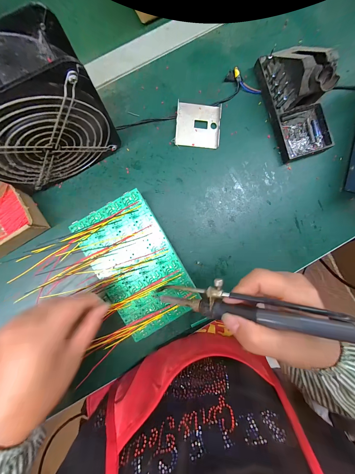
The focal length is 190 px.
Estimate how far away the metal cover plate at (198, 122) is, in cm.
30.3
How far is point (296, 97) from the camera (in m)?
0.24
